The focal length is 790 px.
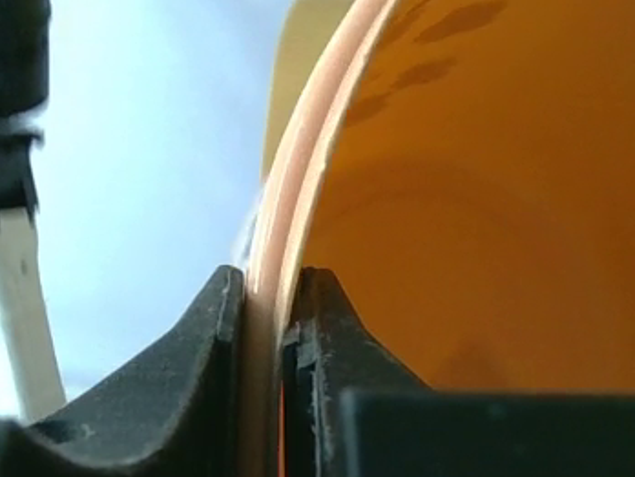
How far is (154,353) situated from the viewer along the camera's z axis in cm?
10.0

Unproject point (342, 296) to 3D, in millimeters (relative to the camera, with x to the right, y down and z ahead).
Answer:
(4, 9, 124)

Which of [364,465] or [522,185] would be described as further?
[522,185]

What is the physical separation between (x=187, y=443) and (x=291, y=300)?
0.040 m

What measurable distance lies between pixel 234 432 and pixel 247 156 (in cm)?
66.7

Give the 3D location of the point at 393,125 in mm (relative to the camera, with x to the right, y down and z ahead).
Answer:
(18, -27, 191)

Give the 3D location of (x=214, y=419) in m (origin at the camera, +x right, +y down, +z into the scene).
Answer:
(-0.012, 0.020, 0.091)

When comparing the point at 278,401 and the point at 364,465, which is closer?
the point at 364,465

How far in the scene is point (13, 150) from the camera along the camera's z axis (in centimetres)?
52.6

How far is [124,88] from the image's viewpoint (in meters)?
0.768

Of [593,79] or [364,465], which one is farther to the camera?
[593,79]

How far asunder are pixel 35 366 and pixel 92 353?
0.390 metres

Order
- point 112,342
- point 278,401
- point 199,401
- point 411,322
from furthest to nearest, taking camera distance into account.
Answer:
point 112,342 → point 411,322 → point 278,401 → point 199,401

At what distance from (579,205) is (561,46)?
49 millimetres

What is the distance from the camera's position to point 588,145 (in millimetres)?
213

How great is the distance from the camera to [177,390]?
8.6 centimetres

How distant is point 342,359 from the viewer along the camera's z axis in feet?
0.315

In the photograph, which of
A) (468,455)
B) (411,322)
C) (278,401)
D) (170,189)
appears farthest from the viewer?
(170,189)

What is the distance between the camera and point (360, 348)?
10.0 centimetres

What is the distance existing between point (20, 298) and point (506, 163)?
1.338 feet

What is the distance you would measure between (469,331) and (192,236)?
0.633 meters

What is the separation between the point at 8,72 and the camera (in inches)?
19.24

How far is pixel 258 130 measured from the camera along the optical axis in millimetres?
750
